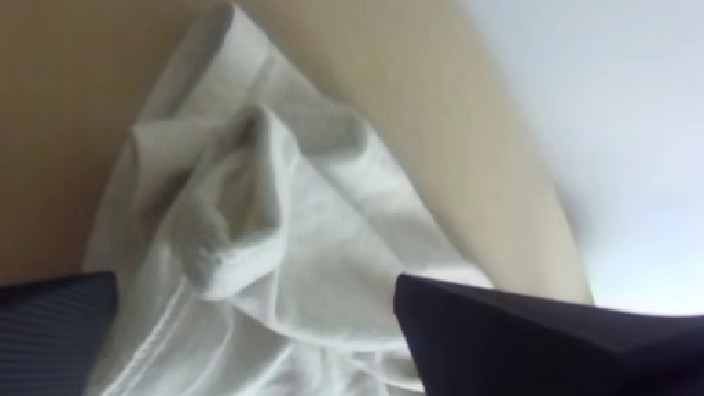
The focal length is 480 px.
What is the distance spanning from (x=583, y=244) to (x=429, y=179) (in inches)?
27.81

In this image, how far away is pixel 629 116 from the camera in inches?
21.89

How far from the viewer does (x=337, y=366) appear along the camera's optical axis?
189 millimetres

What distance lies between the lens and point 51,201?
12.6 centimetres

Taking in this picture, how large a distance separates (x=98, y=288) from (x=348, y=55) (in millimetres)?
192

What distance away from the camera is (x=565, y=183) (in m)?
0.72

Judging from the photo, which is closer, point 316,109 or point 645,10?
point 316,109

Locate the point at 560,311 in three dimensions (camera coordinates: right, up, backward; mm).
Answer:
(35, -18, -71)

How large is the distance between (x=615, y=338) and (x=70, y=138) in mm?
152

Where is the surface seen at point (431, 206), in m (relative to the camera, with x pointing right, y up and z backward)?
(0.050, -0.006, -0.299)

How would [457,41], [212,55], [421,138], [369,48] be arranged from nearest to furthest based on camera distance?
[212,55] < [369,48] < [421,138] < [457,41]

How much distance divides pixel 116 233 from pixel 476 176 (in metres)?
0.28

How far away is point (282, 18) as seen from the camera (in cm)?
20.9

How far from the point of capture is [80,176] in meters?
0.13

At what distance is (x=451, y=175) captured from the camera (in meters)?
0.32

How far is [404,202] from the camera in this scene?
0.24 m

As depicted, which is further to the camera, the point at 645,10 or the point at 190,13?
the point at 645,10

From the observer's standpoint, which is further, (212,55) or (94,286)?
(212,55)

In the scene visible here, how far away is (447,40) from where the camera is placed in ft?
1.12

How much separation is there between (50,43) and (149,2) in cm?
4.4

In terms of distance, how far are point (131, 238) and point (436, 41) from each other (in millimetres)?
264

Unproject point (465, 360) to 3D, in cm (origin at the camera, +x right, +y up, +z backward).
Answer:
(2.2, -3.0, -8.3)

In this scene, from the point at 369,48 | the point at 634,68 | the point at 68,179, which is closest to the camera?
the point at 68,179
